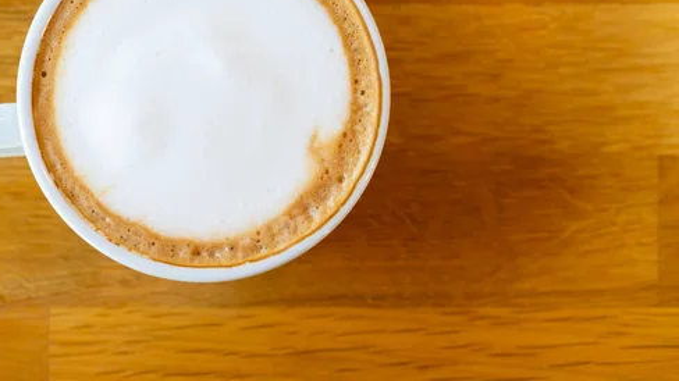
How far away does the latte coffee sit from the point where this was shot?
About 335 millimetres.
